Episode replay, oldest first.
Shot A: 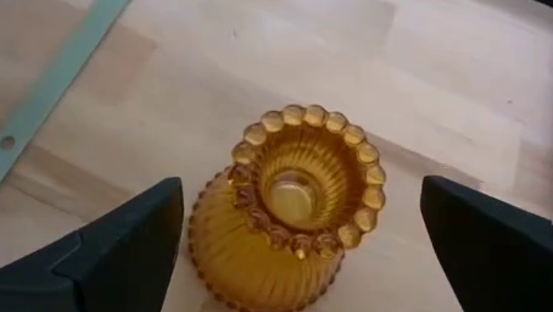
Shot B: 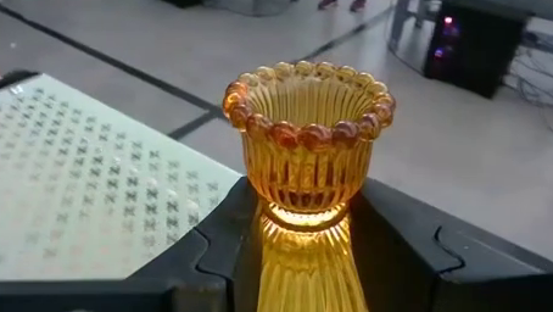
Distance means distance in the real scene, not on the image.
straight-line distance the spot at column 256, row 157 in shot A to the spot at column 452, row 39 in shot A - 19.2 cm
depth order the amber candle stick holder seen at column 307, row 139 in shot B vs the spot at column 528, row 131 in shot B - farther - The spot at column 528, row 131 in shot B
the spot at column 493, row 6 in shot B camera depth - 213.5 cm
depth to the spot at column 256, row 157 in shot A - 9.0 cm
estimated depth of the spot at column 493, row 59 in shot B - 220.8 cm
